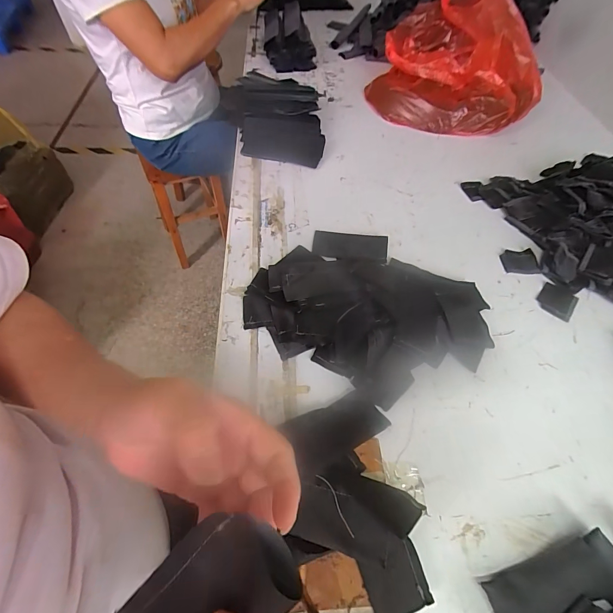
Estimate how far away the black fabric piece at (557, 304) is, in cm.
48.1
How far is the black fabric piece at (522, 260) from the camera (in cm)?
51.9
